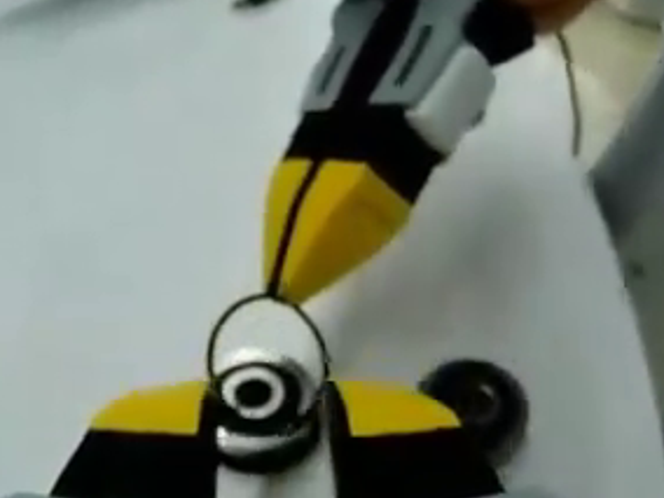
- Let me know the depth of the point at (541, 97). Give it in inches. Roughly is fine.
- 15 inches
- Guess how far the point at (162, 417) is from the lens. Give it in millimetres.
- 93 millimetres
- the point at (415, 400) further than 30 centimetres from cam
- no
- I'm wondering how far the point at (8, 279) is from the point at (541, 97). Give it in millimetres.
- 410 millimetres
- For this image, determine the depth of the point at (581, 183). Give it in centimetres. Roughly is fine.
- 29 centimetres
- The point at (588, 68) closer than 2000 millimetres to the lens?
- no
